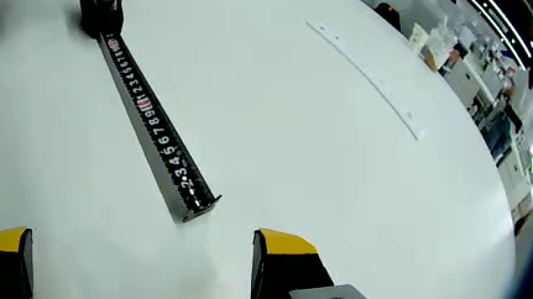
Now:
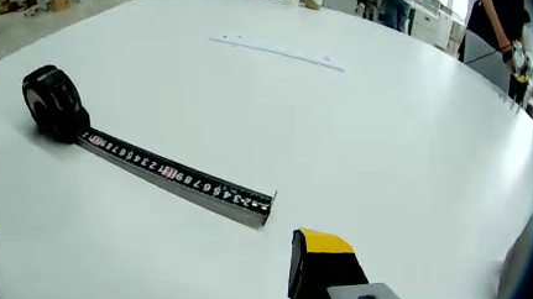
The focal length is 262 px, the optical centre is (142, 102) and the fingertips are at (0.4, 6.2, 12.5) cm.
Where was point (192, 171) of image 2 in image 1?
[164, 115]
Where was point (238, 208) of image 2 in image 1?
[171, 183]
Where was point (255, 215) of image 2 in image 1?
[180, 204]
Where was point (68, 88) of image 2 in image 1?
out of view
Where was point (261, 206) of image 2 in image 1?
[195, 199]
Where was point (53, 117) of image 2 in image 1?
[86, 4]
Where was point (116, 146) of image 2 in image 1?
[123, 57]
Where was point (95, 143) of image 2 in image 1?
[110, 46]
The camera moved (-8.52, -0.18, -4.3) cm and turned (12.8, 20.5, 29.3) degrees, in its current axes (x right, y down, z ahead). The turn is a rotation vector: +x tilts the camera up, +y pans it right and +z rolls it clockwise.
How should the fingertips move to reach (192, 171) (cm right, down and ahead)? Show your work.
Same point in image 1: (164, 115)
Lens distortion: small
Without the rotation = (164, 115) rotated by (-12.8, -20.5, -29.3) degrees = (91, 186)
Parallax in x = 91 - 192 = -101 px
Pixels from centre = 91 - 142 = -51 px
Depth = (focal length * move right - pixels from centre * move ahead) / parallax = (262 * (-8.52) - (-51) * (-4.3)) / (-101) = (-2232.24 - 219.3) / (-101) = -2451.54 / (-101) = 24.3 cm
Right of the camera ~ 4.8 cm
Down from the camera ~ 6.6 cm
Offset = (right, down, depth) - fingertips = (4.8, 6.6, 24.3) - (0.4, 6.2, 12.5) = (4.4, 0.4, 11.8) cm
Between the fingers? no
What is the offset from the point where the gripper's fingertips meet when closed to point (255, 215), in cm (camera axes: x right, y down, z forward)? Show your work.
Same point in image 1: (180, 204)
Lens distortion: too large to triangulate
Estimated depth ~ 19.4 cm
Right of the camera ~ 9.6 cm
Down from the camera ~ 9.6 cm
Offset = (right, down, depth) - fingertips = (9.6, 9.6, 19.4) - (0.4, 6.2, 12.5) = (9.2, 3.4, 6.9) cm
Between the fingers? no
